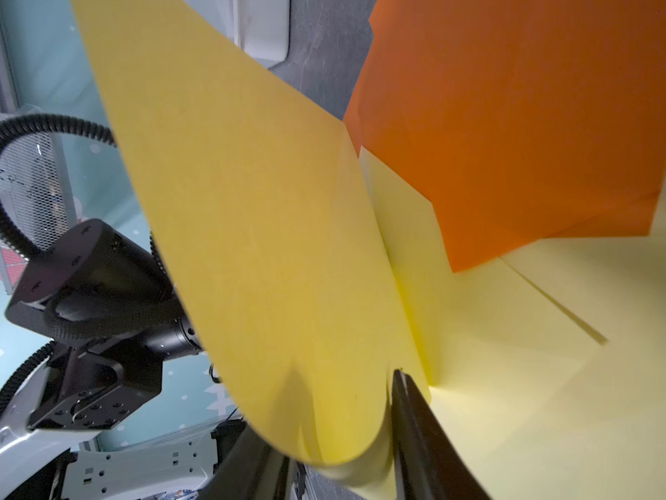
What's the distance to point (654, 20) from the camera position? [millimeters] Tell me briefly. From the lens, point (654, 20) is about 80 mm away.
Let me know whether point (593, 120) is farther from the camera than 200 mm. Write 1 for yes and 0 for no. 0
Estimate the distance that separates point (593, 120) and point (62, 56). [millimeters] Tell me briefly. A string stretched from point (593, 120) to point (62, 56) would measure 752 mm.
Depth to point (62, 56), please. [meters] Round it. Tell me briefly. From the lens, point (62, 56) is about 0.50 m away.
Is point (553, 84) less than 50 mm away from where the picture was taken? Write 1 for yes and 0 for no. 0
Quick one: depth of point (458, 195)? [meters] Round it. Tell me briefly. Relative to the camera, point (458, 195) sits at a depth of 0.15 m.
